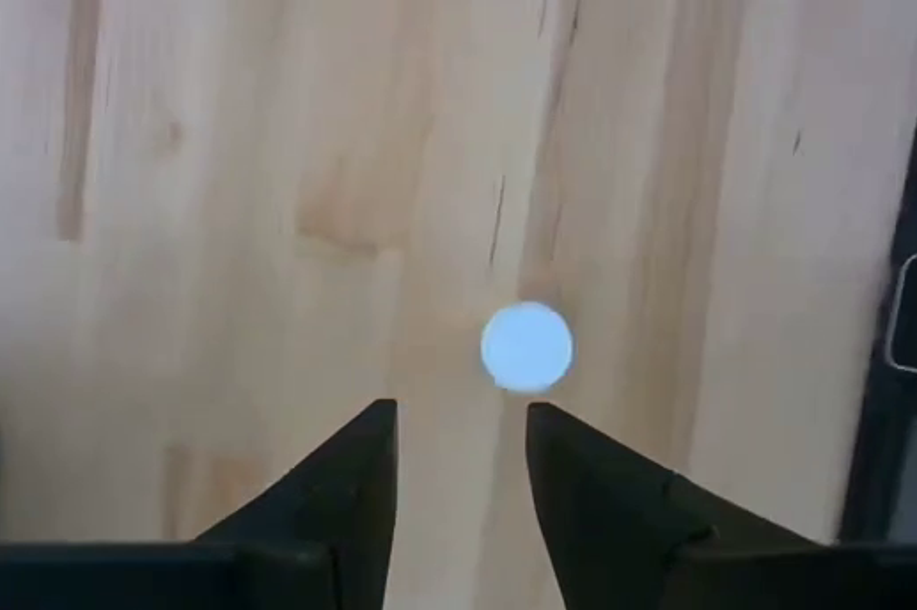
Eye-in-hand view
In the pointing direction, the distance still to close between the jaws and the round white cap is 6 cm.
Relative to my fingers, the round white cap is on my right.
